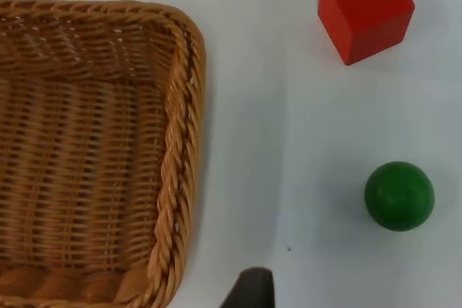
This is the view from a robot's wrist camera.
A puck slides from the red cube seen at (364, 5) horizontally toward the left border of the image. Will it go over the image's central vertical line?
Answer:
yes
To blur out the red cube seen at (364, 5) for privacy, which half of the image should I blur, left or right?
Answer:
right
